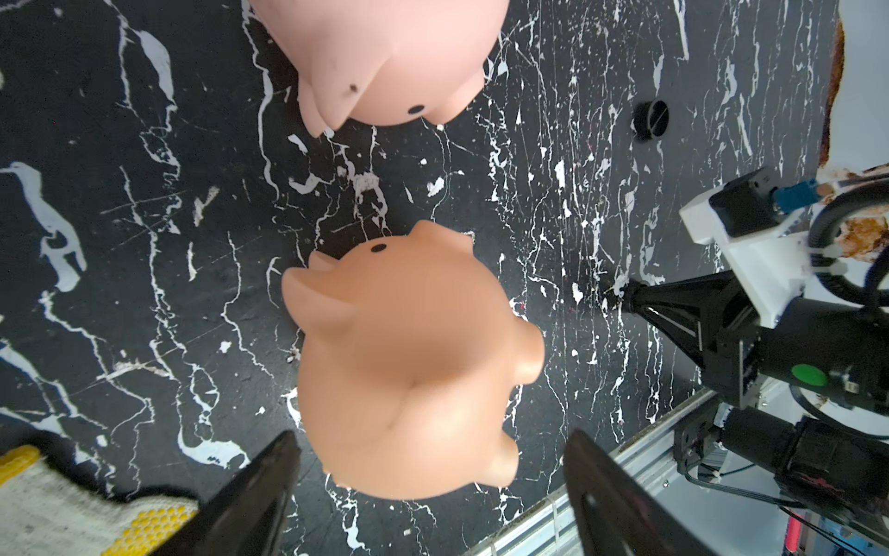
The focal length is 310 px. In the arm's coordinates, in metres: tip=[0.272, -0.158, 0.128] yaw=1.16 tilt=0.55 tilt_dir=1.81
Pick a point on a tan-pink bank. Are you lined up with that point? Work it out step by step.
Tan-pink bank: at (421, 350)
Spot straight below the gripper: (415, 420)
Offset right in the picture ≈ 0.005 m
Offset up in the picture ≈ 0.022 m
Picture right, in the arm's axes = (cos(yaw), sin(yaw)) = (cos(1.16), sin(1.16)) = (0.399, 0.917)
Picture up, in the arm's axes = (-sin(yaw), cos(yaw)) = (-0.917, 0.399)
Move = offset right × picture right + offset up × picture up = 0.005 × (0.399, 0.917) + 0.022 × (-0.917, 0.399) = (-0.018, 0.013) m
New position = tip + move = (0.272, -0.158) + (-0.018, 0.013) = (0.254, -0.145) m
Length of the move = √((-0.018)² + 0.013²) = 0.022 m
Lined up (within 0.02 m)? 0.022 ≥ 0.02, so no
